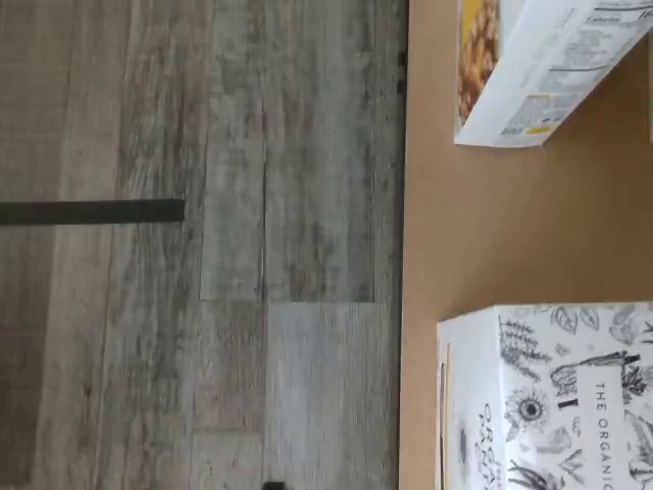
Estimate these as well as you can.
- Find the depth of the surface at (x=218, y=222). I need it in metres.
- 0.486 metres
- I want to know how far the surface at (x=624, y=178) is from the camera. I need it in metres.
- 0.404 metres
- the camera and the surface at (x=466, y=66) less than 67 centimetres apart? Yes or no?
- Yes
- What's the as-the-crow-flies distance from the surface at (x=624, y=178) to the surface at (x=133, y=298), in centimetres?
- 36.4 centimetres
